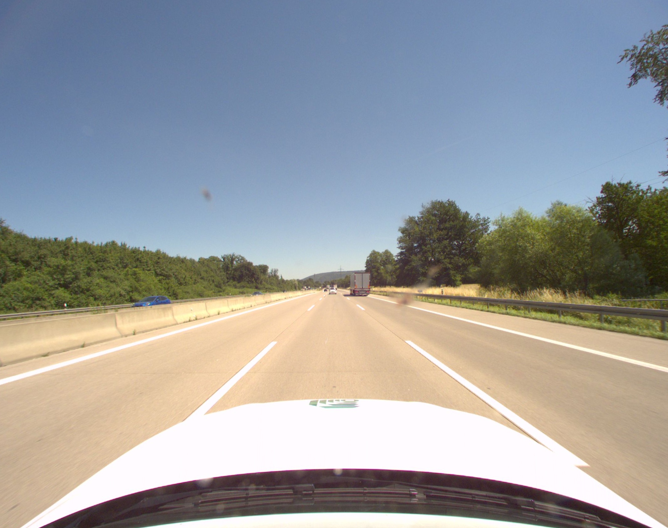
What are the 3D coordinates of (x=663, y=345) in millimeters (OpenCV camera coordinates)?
(7936, 1950, 7344)

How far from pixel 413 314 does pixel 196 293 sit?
196 feet

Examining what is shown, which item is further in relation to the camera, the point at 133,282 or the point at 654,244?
the point at 133,282

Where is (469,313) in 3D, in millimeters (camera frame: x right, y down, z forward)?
(7388, 2683, 16553)

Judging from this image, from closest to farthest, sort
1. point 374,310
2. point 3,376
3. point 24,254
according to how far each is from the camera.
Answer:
point 3,376 → point 374,310 → point 24,254

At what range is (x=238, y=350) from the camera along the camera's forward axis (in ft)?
24.3

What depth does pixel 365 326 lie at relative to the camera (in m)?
11.5

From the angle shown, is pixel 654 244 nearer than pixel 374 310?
No

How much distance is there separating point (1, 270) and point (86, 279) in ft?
24.4

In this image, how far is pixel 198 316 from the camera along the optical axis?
1511 cm

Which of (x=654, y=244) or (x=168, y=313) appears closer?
(x=168, y=313)

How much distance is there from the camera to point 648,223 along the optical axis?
34.2m

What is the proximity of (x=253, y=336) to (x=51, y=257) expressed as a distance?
47.3m

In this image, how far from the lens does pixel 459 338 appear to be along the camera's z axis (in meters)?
8.75

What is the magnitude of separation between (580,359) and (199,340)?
936 centimetres

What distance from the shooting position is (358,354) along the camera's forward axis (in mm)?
6750

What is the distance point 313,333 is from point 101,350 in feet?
18.8

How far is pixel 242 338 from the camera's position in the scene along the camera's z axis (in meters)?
9.21

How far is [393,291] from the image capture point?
158 feet

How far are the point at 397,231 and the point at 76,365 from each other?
6837 cm

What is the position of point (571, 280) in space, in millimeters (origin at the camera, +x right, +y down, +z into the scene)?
(17558, 1226, 22759)

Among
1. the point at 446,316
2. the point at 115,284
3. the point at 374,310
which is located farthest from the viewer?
the point at 115,284

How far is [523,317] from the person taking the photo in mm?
13908
